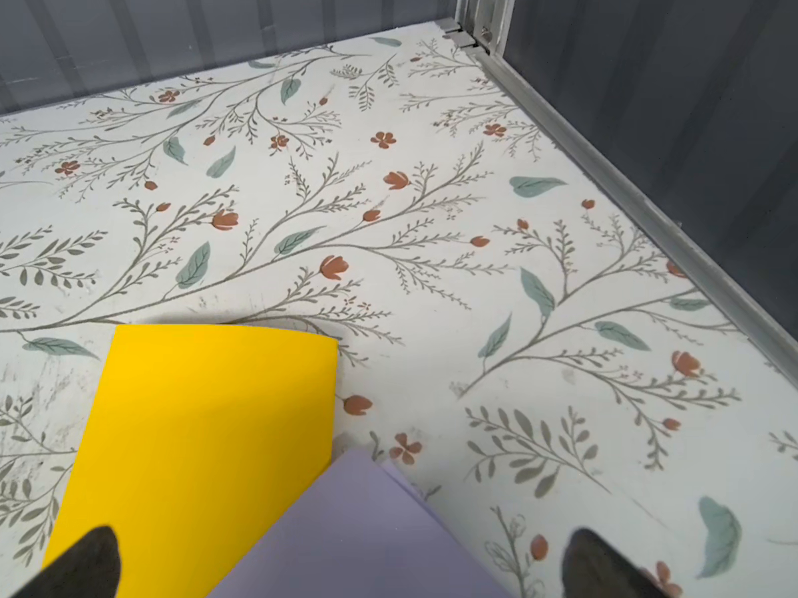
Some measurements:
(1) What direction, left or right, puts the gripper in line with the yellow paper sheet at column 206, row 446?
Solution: left
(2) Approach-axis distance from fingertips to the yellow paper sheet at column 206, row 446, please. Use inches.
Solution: 2.8
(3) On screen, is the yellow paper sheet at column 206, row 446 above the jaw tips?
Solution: yes
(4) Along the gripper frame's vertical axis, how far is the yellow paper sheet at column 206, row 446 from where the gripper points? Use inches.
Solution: 1.6 down
